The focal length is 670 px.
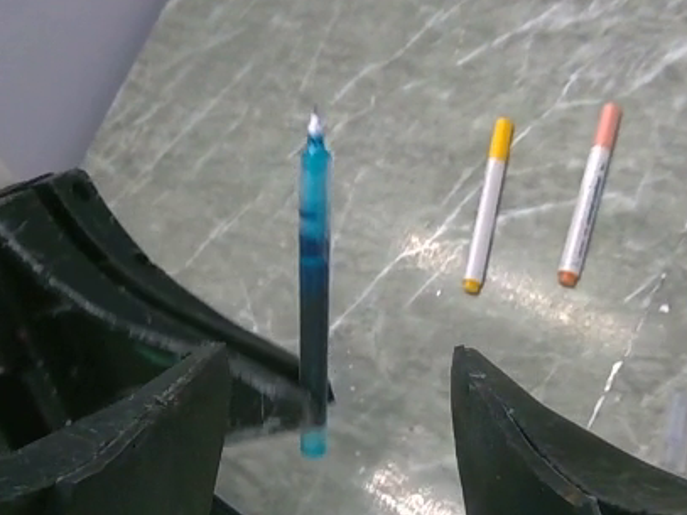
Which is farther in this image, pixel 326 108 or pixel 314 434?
pixel 326 108

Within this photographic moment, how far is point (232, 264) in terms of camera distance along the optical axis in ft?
1.749

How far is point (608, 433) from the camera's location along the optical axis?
1.275 ft

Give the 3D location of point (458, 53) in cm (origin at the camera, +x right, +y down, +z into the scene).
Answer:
(8.6, -15.2, 49.9)

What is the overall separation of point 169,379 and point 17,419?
0.126 meters

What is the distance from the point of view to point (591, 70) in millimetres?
453

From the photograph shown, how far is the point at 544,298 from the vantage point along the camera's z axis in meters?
0.425

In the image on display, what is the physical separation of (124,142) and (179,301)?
0.431m

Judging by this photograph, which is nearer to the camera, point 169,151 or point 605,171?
point 605,171

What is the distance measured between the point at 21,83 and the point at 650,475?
636 mm

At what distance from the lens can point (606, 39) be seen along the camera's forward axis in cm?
45.4

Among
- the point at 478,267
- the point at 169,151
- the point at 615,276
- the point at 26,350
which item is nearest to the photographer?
the point at 26,350

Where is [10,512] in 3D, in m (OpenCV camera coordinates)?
(-0.030, 0.023, 0.060)

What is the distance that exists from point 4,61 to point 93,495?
1.957ft

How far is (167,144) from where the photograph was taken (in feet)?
1.956

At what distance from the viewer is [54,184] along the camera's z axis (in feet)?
0.746

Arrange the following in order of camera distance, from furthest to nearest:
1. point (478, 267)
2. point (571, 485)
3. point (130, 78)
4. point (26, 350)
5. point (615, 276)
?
1. point (130, 78)
2. point (478, 267)
3. point (615, 276)
4. point (26, 350)
5. point (571, 485)

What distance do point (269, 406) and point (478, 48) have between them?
1.187ft

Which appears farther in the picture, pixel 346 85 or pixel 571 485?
pixel 346 85

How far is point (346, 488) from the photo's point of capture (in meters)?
0.446

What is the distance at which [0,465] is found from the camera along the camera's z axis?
0.083 m

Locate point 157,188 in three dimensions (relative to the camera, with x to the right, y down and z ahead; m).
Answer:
(-0.162, -0.060, 0.588)

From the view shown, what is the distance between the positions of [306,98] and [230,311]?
7.18 inches
